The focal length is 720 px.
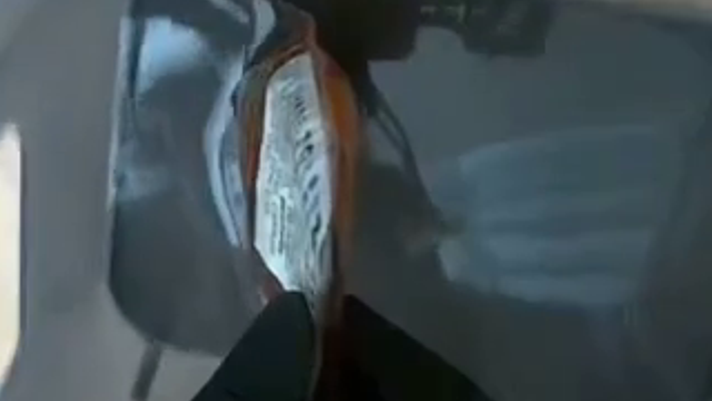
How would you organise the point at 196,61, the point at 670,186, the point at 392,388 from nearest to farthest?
1. the point at 392,388
2. the point at 196,61
3. the point at 670,186

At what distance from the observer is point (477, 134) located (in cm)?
18.4

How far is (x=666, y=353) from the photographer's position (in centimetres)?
21.6

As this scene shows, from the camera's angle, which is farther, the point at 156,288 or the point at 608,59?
the point at 156,288

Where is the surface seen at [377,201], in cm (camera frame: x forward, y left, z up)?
(19.1, -0.5, 0.0)

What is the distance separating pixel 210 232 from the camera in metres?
0.193

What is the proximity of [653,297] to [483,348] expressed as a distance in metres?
0.046

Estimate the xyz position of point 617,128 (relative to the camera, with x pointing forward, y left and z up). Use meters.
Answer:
(0.184, -0.061, 0.017)

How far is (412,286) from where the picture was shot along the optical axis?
20.3 centimetres

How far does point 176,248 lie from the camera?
19.5 cm

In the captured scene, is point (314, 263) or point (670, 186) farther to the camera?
point (670, 186)

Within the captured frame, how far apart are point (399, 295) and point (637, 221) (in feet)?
0.206

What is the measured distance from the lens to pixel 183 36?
16.8 cm

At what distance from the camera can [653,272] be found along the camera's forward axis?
20.3 centimetres

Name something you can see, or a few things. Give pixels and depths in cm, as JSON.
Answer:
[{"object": "small red-orange packet", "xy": [290, 161], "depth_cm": 11.3}]

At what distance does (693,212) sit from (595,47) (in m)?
0.052

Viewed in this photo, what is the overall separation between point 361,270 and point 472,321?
0.114 feet

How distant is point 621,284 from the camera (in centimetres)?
20.5
